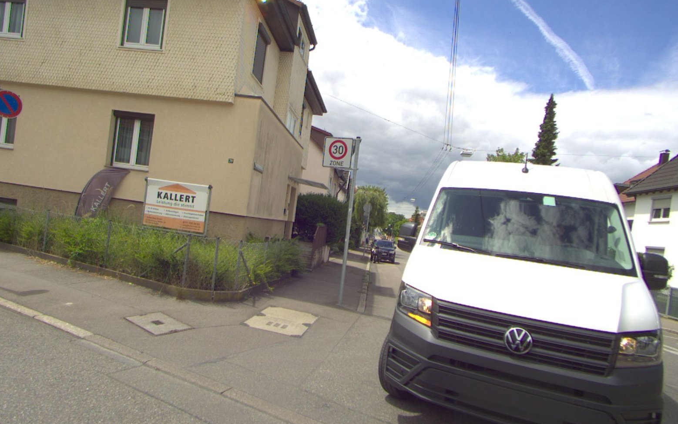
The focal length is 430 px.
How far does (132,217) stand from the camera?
34.5 feet

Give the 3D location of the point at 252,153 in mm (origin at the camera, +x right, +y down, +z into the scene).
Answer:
(-2106, -1354, 10317)

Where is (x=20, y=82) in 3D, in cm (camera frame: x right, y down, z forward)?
(-827, -322, 1074)

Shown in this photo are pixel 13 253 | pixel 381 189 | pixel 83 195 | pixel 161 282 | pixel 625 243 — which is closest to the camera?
pixel 625 243

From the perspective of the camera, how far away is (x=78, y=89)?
10.7 meters

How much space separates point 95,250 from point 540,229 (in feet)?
24.4

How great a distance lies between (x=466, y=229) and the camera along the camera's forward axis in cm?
556

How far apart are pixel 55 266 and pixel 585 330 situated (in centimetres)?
841

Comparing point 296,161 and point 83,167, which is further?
point 296,161

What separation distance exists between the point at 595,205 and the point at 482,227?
1.40m

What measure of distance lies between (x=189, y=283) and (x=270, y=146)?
575 centimetres

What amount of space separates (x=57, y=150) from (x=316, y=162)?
699 inches

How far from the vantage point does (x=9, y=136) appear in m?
11.3

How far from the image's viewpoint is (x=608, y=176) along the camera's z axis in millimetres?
4771

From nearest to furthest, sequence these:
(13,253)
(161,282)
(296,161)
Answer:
(161,282) → (13,253) → (296,161)

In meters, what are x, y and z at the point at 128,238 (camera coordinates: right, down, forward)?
(-4.12, 0.50, 8.12)

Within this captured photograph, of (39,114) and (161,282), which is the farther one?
(39,114)

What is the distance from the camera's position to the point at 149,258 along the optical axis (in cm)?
679

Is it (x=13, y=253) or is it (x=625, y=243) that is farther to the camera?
(x=13, y=253)

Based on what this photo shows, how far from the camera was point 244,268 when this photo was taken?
7706 millimetres

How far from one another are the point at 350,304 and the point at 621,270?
19.1 ft

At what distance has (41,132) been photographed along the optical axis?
10.8m

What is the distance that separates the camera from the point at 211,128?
34.1 feet
